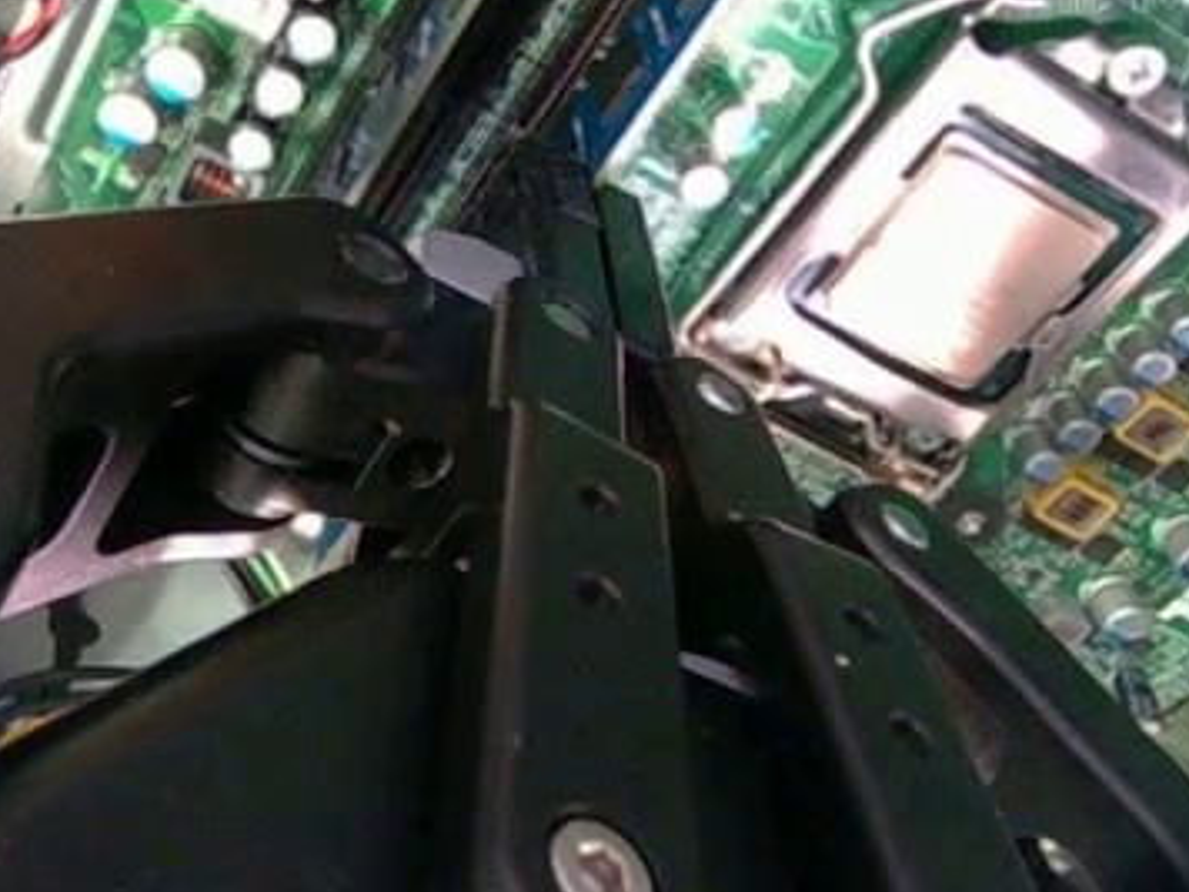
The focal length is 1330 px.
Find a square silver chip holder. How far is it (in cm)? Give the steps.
Location: (996, 245)
Endpoints: (836, 405), (1098, 34)
Apparent size = sqrt((1098 - 836)^2 + (405 - 34)^2) = 454 px
Physical size: about 6.4 cm
Distance from the camera = focal length * physical size / apparent size = 1330 * 6.4 / 454 = 18.7 cm
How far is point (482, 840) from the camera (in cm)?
6.5
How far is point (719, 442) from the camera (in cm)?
12.6
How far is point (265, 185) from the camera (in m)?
0.18
